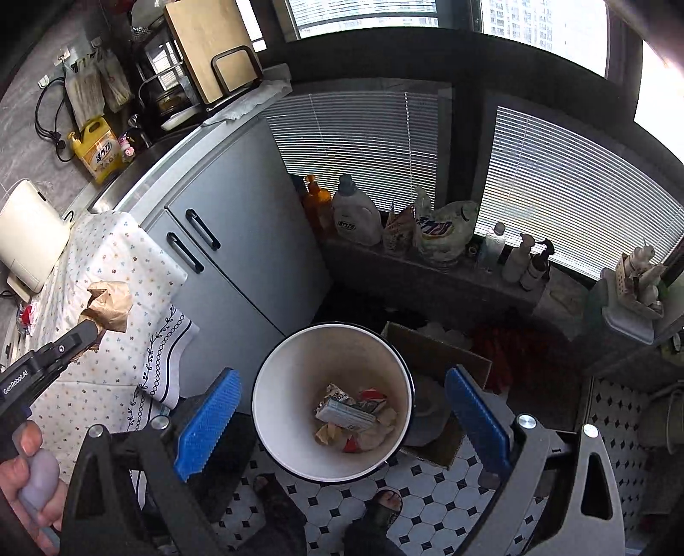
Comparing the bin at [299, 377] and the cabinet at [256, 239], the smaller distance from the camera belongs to the bin.
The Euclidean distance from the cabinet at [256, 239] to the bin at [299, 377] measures 37.9 centimetres.
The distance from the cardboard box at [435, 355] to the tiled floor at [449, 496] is 61.9 centimetres.
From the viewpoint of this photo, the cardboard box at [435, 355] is 66.1 centimetres away.
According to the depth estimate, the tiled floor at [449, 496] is 70.7 centimetres from the camera.
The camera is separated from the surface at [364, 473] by 28.1 centimetres.
